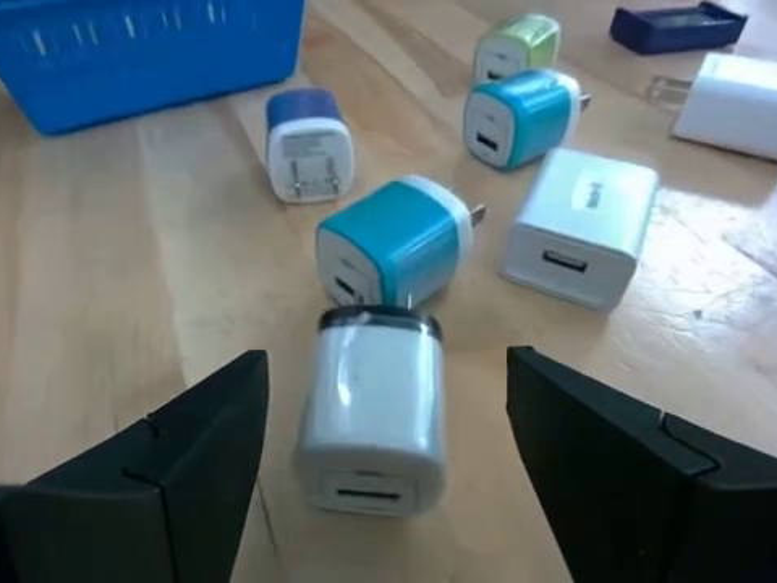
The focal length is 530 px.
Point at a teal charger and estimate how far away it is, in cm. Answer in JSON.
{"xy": [392, 242], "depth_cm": 13.5}
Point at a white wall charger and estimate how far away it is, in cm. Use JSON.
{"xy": [309, 153], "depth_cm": 18.1}
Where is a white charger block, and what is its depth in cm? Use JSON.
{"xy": [583, 217], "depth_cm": 14.9}
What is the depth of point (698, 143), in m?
0.22
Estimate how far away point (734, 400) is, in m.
0.13
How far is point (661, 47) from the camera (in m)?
0.29
